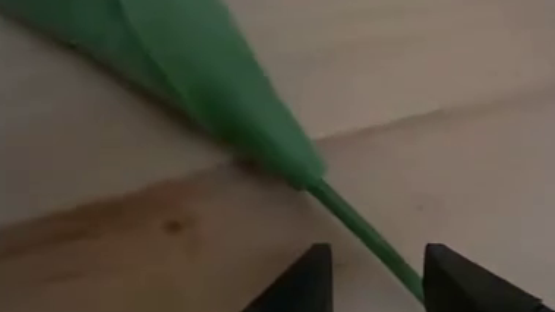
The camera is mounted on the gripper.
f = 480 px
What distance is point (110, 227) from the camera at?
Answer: 10.2 centimeters
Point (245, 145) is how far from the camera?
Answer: 10.5 centimeters
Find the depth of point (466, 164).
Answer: 13.8 centimeters
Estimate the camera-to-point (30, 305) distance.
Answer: 9.5 centimeters
